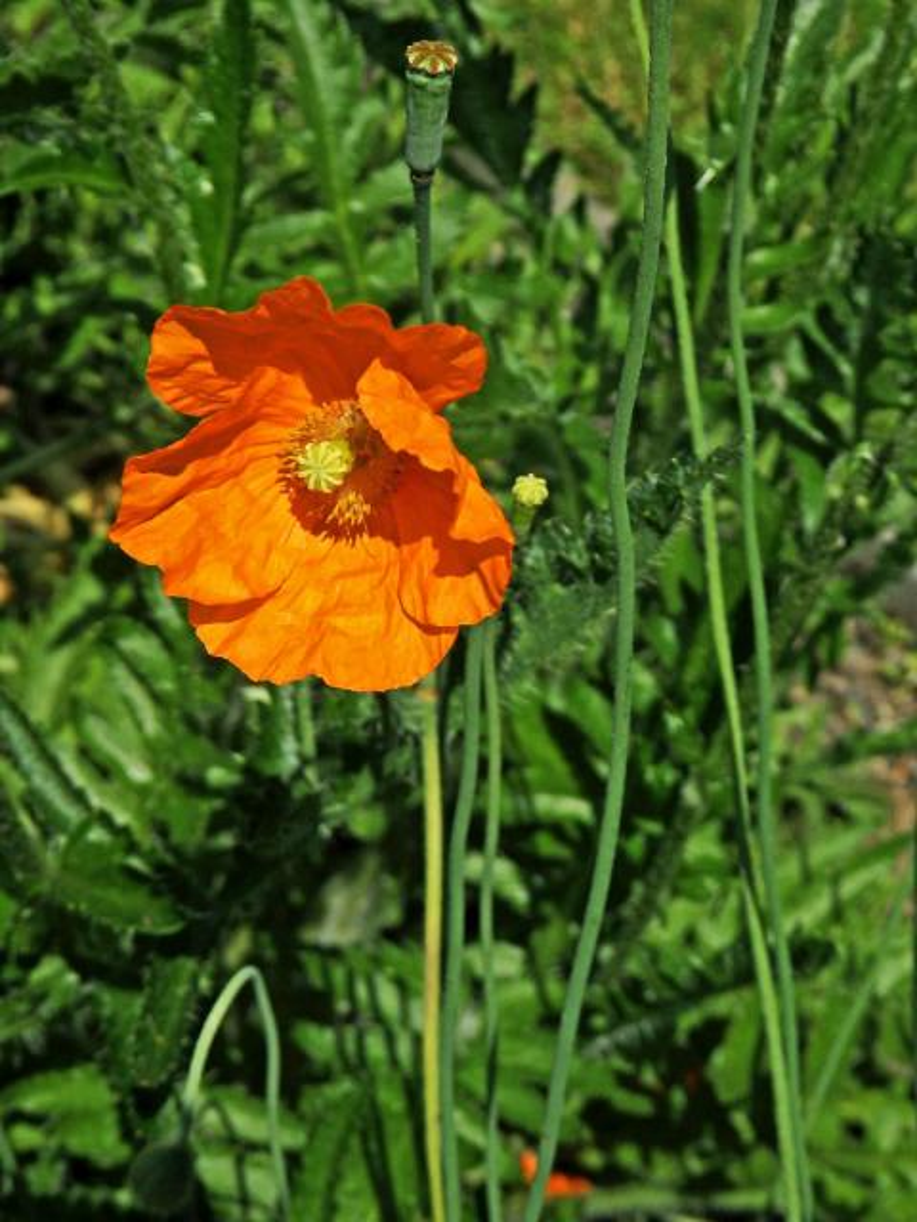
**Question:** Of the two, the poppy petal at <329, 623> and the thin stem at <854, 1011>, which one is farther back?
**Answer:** the thin stem

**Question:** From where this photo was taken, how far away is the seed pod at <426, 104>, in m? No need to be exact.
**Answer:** 0.35 m

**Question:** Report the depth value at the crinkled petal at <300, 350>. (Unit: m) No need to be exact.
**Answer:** 0.40 m

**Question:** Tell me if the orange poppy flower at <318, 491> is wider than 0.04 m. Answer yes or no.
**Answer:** yes

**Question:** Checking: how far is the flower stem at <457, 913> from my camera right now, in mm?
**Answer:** 396 mm

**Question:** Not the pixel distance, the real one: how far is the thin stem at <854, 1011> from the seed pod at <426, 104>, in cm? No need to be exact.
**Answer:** 22 cm

